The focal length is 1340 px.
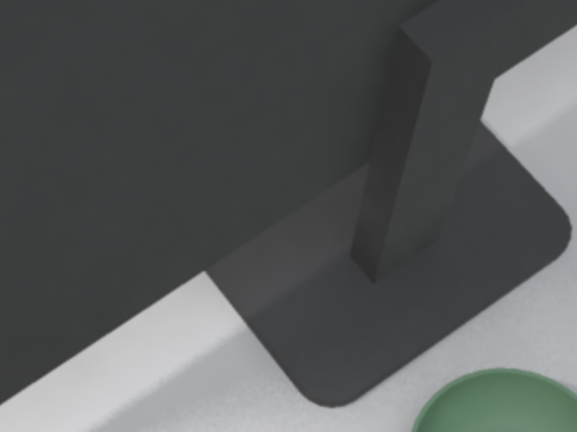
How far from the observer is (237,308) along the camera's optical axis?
0.88m

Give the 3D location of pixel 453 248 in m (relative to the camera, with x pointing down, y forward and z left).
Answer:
(0.022, 0.900, -0.109)

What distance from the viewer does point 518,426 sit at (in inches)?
33.62

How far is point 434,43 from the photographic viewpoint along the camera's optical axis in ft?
2.12

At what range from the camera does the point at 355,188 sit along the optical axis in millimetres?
916

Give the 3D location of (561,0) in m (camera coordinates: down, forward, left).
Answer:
(-0.121, 0.776, -0.153)

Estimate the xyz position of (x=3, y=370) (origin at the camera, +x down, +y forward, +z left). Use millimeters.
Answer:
(79, 672, 145)

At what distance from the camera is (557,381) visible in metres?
0.84

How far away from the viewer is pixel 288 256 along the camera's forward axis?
0.89 meters

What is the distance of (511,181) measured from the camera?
924 millimetres

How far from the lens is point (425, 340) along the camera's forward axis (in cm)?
87.0

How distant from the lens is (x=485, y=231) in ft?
2.97
